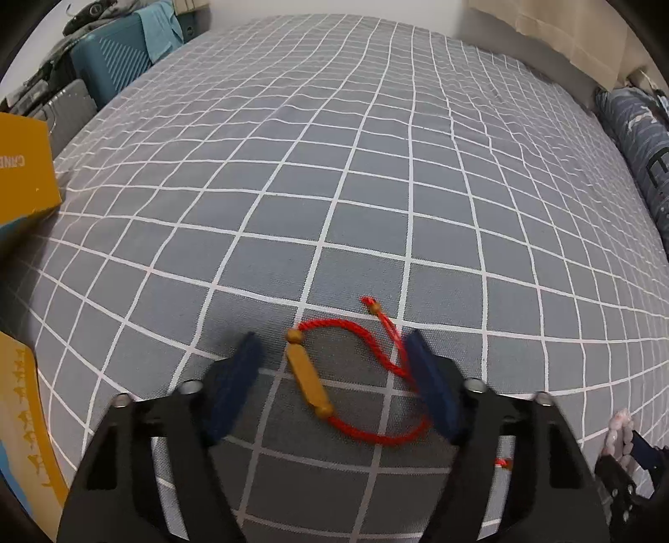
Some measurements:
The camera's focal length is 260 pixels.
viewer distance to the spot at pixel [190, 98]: 10.8 inches
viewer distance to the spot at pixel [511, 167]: 8.4 inches
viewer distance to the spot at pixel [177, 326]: 4.5 inches
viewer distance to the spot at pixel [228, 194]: 6.5 inches
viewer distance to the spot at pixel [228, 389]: 2.8 inches
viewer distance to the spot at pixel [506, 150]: 9.1 inches
